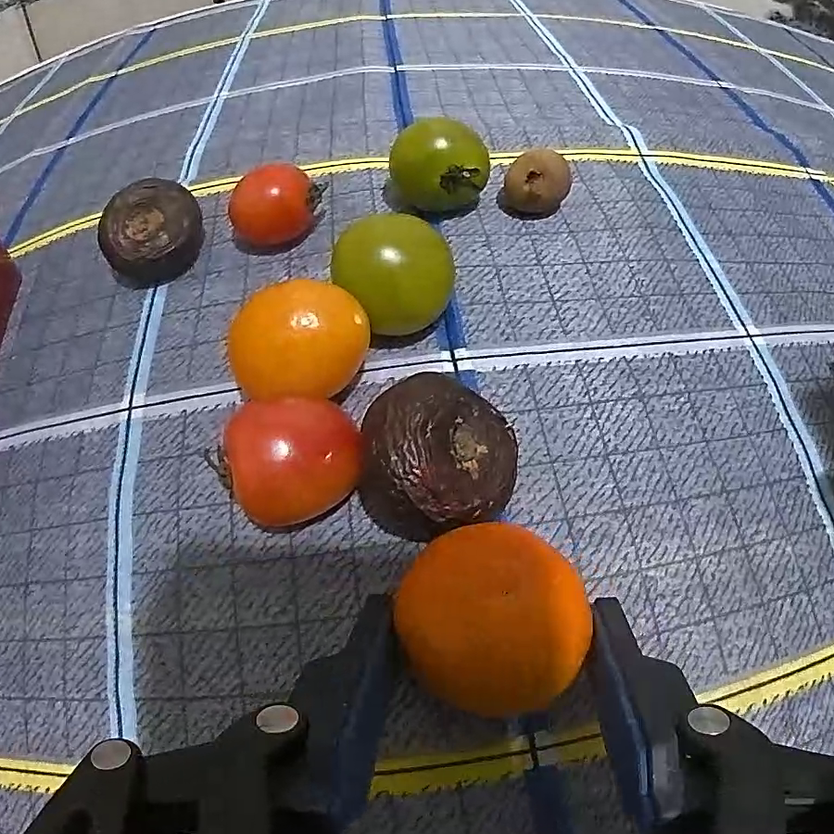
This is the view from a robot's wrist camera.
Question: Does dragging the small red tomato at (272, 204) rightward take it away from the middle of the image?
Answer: no

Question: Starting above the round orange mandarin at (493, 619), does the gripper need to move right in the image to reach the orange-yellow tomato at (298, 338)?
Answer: no

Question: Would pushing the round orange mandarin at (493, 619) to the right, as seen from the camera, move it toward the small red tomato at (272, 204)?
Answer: no

